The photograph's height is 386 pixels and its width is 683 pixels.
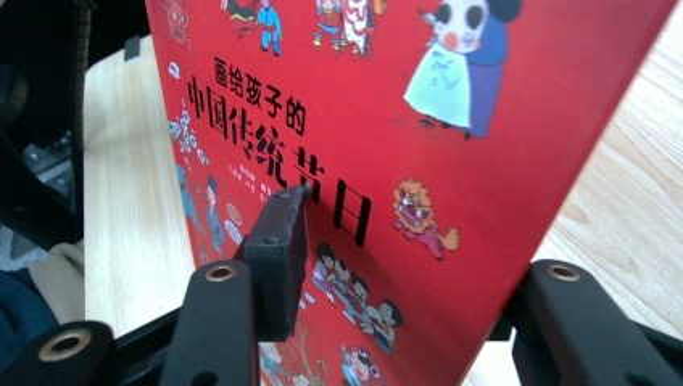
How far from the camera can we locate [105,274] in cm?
29.1

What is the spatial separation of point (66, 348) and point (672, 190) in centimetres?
29.5

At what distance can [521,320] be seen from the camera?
2.74 inches

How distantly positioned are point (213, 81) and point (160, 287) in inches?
7.67

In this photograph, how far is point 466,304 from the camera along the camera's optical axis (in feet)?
0.232

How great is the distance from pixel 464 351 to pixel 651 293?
0.186 m

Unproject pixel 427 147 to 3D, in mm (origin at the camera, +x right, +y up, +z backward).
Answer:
(16, 9, -66)

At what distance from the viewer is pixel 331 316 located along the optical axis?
11.8 centimetres

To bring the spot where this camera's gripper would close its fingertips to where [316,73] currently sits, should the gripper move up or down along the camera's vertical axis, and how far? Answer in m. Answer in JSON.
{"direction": "up", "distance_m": 0.035}

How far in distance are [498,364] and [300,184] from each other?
166 millimetres

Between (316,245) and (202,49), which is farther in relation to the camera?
(202,49)

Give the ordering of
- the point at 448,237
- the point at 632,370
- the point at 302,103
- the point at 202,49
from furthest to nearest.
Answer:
the point at 202,49, the point at 302,103, the point at 448,237, the point at 632,370

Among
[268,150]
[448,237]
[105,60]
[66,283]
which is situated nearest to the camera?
[448,237]

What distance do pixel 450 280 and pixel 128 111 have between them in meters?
0.434

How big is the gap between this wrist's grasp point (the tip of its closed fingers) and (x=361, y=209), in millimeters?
27

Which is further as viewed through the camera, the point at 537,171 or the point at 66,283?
the point at 66,283

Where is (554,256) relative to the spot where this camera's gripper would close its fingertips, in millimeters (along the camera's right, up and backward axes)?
(122, -32, -99)

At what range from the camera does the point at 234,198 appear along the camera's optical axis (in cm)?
16.6

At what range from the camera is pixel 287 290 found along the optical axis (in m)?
0.072

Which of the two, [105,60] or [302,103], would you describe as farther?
[105,60]

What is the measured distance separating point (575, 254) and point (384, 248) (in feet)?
0.601

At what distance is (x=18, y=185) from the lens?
0.456 metres

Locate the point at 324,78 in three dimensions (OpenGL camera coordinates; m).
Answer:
(-0.004, 0.027, -0.081)

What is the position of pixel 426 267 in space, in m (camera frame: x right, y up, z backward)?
(0.018, -0.016, -0.076)

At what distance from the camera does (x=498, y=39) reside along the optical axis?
0.169 ft

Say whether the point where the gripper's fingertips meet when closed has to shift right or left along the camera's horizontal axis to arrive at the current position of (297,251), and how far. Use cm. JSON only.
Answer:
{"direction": "left", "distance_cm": 1.9}

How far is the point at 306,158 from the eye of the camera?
3.74 inches
